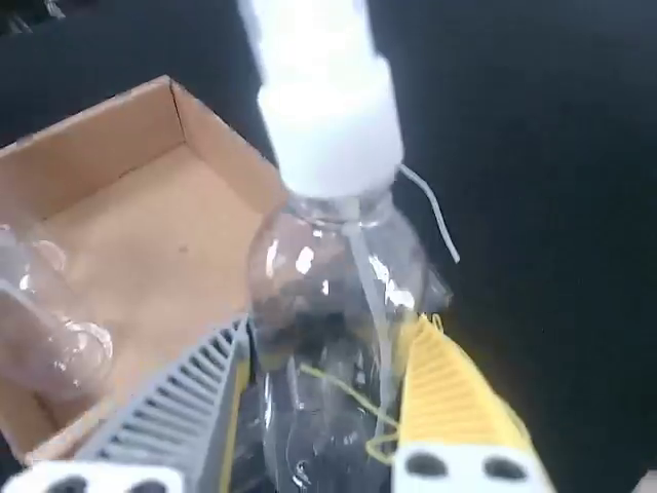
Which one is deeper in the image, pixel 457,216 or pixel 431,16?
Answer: pixel 431,16
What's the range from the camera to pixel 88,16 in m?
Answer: 0.407 meters
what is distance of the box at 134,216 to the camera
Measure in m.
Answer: 0.287 meters
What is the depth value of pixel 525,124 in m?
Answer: 0.353 meters
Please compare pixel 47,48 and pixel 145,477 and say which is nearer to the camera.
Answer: pixel 145,477
